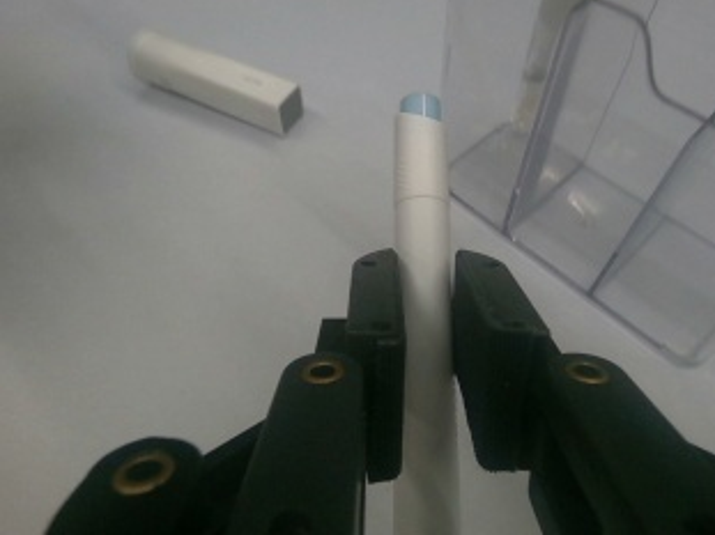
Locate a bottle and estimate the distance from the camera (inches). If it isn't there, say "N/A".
N/A
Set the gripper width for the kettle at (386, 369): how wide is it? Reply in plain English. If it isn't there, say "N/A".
N/A
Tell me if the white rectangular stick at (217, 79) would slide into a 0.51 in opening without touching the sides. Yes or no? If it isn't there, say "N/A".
No
